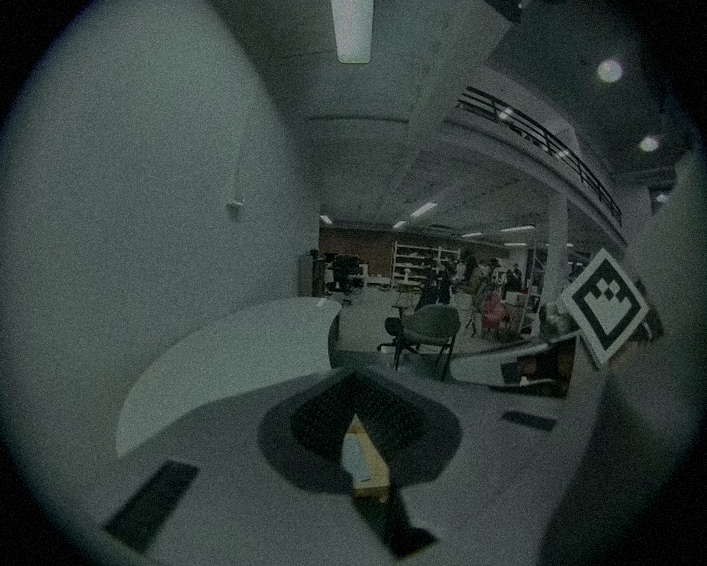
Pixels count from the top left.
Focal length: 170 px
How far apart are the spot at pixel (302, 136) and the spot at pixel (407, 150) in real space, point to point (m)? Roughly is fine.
Straight line: 1.4 m.

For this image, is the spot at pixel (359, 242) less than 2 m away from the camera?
no

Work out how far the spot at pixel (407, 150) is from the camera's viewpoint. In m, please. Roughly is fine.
That's 1.8 m.

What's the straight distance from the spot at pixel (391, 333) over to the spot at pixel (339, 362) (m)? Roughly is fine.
Somewhere around 0.8 m.

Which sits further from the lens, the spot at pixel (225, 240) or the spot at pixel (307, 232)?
The farther one is the spot at pixel (307, 232).

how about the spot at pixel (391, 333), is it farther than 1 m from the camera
yes

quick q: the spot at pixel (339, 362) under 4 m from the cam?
yes

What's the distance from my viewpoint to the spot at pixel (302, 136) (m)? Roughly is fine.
Maybe 1.3 m.

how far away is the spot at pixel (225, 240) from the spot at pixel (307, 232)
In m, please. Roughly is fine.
Roughly 1.4 m in a straight line.

